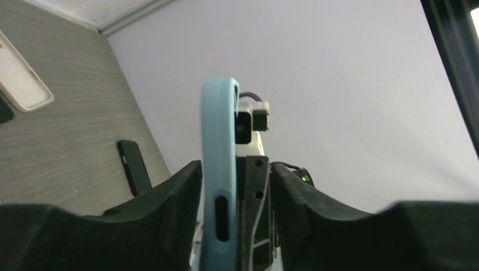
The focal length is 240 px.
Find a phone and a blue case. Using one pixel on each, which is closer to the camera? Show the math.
Phone: at (129, 149), depth ≈ 63.1 cm
Blue case: at (220, 97), depth ≈ 11.9 cm
Compare the depths: 11.9 < 63.1
Closer: blue case
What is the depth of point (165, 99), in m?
0.816
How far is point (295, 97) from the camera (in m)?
0.788
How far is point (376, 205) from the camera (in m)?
0.819
